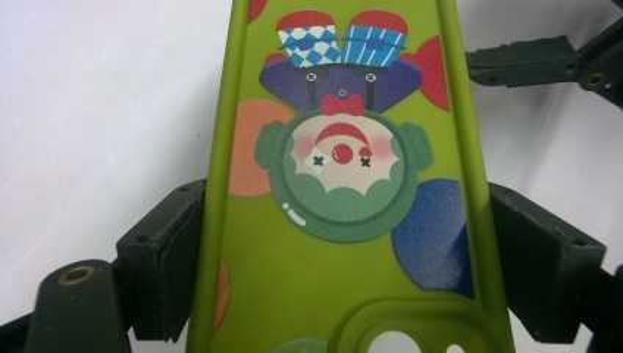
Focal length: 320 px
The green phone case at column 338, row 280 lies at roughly 7.1 cm from the camera.
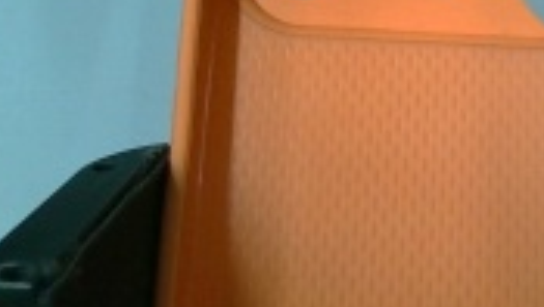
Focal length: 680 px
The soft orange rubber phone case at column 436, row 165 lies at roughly 8.7 cm from the camera.
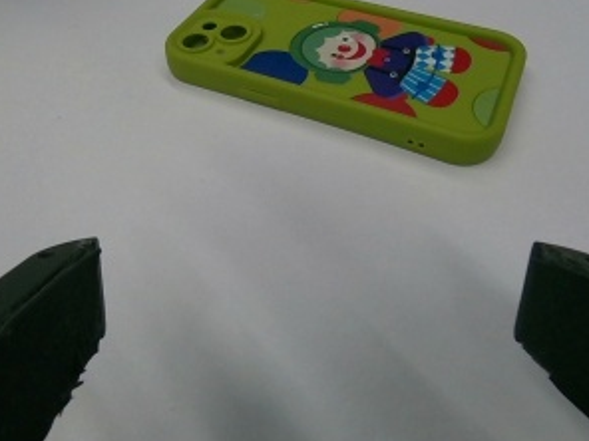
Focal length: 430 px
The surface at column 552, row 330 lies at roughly 8.0 cm from the camera.
